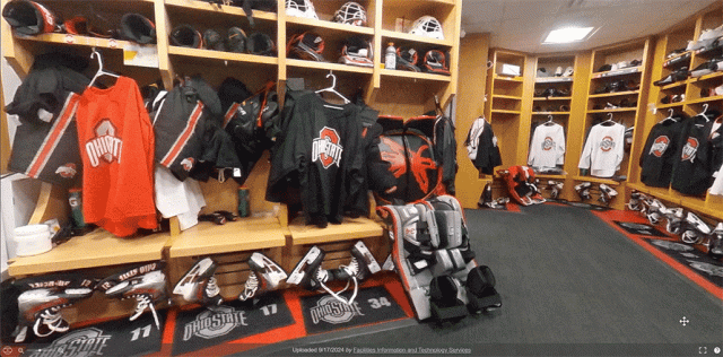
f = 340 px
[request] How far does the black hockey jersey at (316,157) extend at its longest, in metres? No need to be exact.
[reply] 0.7 metres
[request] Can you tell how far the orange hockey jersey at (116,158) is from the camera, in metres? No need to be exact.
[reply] 1.6 metres
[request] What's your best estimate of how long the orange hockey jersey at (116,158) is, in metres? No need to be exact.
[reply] 0.8 metres
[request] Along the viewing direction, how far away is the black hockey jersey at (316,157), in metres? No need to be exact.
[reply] 1.8 metres
